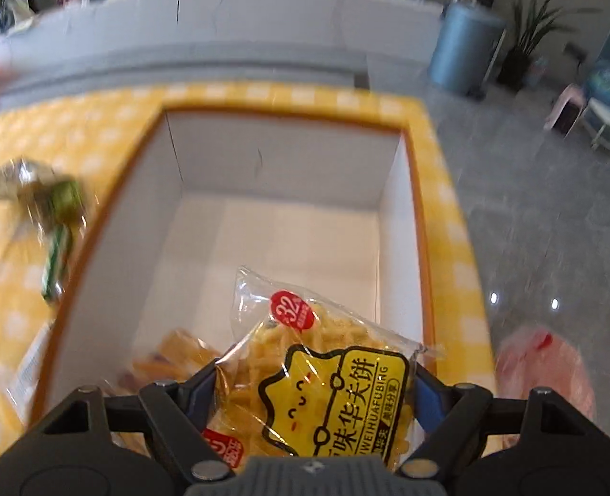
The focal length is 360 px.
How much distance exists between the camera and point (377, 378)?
0.105 metres

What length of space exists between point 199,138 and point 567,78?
2.241m

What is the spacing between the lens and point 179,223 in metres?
0.334

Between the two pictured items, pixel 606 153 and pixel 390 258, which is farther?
pixel 606 153

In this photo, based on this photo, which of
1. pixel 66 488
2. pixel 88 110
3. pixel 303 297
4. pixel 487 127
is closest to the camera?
pixel 66 488

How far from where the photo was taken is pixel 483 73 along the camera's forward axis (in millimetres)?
1254

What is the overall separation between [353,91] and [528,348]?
466 mm

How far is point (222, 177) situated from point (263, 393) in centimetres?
27.5

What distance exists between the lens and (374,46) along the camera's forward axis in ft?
4.636

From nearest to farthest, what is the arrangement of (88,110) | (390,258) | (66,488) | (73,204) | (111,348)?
(66,488) → (111,348) → (390,258) → (73,204) → (88,110)

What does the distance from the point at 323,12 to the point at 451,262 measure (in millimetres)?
1422

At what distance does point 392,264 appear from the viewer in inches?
10.84

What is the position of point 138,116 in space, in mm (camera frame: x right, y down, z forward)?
(-233, -188, 440)

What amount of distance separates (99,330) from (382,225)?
0.258 meters

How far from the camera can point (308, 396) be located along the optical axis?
10.5 centimetres

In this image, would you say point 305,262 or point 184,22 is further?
point 184,22

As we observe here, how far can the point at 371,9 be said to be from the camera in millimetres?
1267

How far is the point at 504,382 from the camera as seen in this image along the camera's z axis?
16.35 inches

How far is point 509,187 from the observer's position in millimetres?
1018

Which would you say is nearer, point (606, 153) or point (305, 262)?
point (305, 262)

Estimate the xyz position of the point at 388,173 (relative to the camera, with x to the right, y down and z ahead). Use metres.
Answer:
(0.077, -0.071, 0.322)

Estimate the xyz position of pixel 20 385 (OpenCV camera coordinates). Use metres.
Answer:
(-0.241, 0.107, 0.211)

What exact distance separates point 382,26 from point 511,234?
3.462 ft
